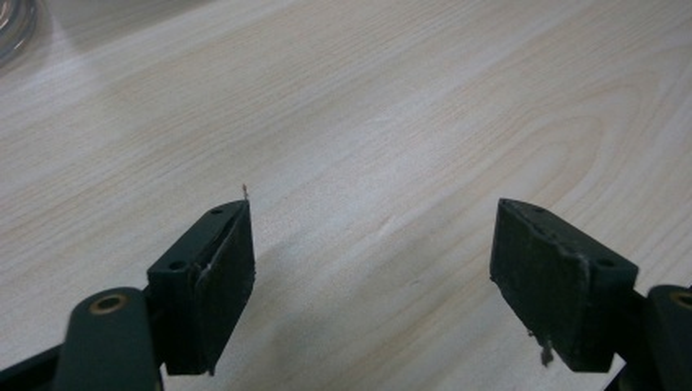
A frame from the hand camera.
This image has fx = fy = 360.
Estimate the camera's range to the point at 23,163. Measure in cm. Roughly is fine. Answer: 13 cm
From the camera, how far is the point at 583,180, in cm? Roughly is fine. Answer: 14 cm
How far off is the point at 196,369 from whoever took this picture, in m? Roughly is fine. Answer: 0.07 m
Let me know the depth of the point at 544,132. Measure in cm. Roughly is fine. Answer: 15 cm
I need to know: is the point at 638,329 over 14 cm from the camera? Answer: no
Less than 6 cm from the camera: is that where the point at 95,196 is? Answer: no
